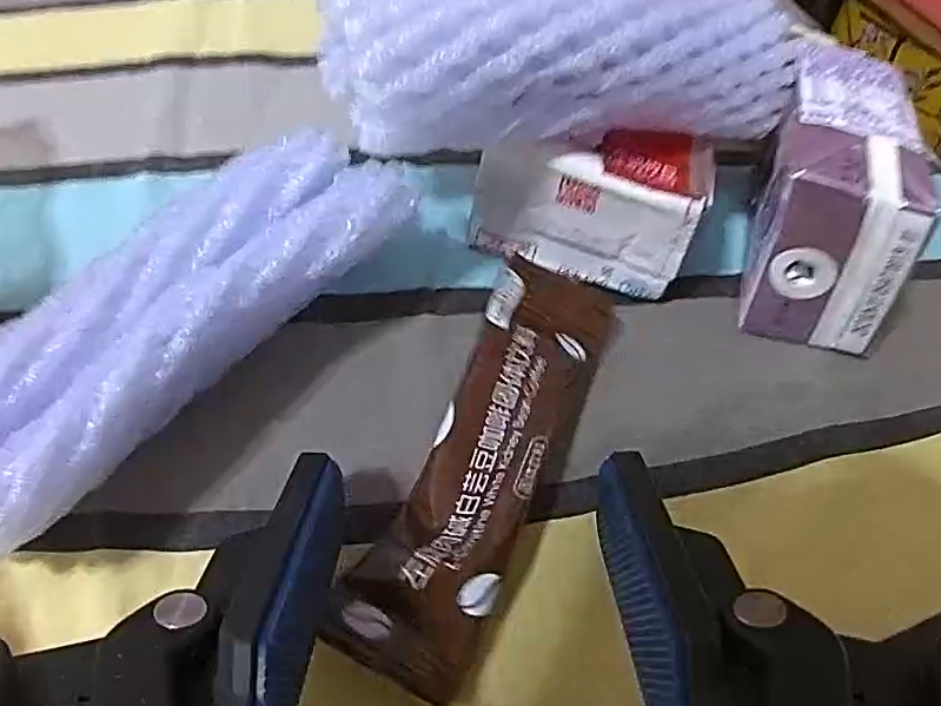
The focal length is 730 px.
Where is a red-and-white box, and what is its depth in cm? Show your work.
Pixel: (611, 215)
Endpoints: (477, 175), (698, 224)
Apparent size = √((698 - 477)² + (224 - 175)²) = 226 px
Real size ≈ 5.1 cm
Distance = focal length · real size / apparent size = 730 · 5.1 / 226 = 16.5 cm
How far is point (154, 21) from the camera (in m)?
0.228
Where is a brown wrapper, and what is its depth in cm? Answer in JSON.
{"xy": [415, 602], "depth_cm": 11.1}
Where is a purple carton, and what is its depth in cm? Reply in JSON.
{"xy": [847, 209], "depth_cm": 13.9}
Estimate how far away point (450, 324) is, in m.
0.162
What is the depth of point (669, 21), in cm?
13.8
